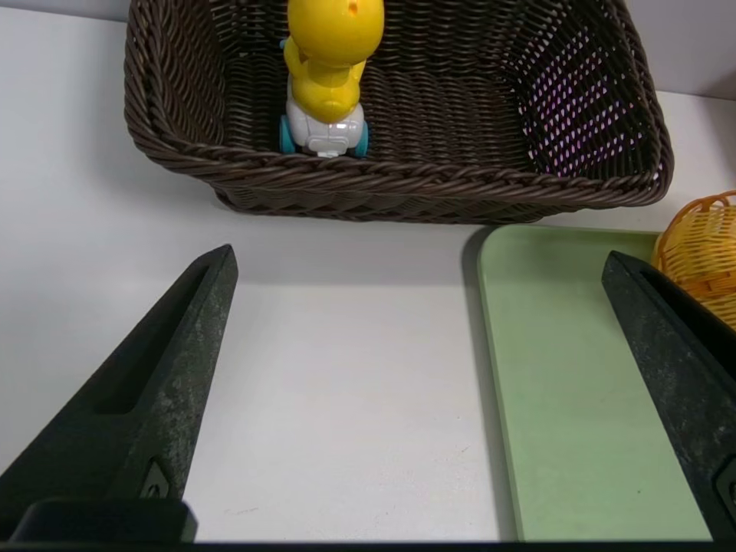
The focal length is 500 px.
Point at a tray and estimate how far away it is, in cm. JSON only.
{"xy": [580, 382], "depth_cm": 32.6}
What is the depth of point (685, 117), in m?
0.465
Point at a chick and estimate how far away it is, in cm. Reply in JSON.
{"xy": [328, 69], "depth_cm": 28.4}
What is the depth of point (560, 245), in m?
0.367
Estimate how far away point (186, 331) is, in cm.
8.9
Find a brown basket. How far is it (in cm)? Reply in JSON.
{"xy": [427, 191], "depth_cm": 24.3}
